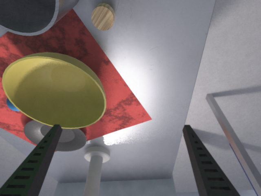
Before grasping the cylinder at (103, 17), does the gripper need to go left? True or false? True
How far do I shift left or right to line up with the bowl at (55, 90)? Left 15.9 cm
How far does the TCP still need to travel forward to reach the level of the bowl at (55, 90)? Approx. 16.7 cm
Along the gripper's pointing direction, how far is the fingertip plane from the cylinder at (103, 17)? Approx. 15.8 cm
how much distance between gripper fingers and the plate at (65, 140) Approx. 40.8 cm
